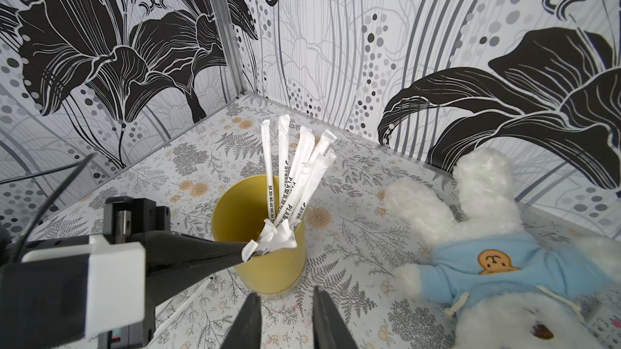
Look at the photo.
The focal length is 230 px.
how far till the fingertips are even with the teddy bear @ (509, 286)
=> Close to 115 mm.
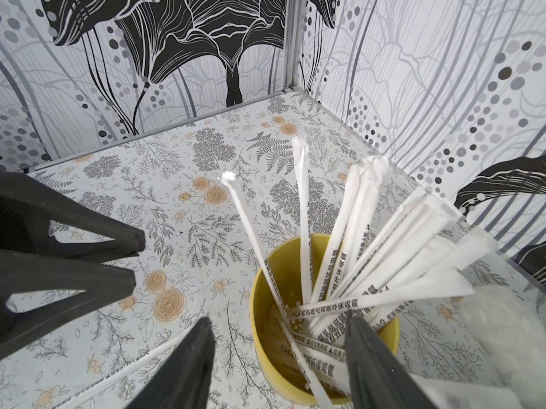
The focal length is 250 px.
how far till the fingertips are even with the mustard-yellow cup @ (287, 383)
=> Close to 27 mm.
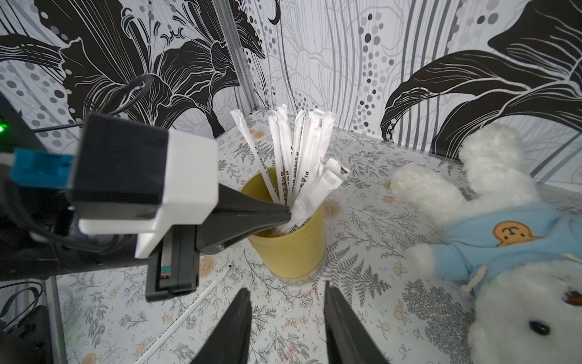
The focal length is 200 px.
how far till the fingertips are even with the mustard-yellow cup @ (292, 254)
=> Close to 126 mm.
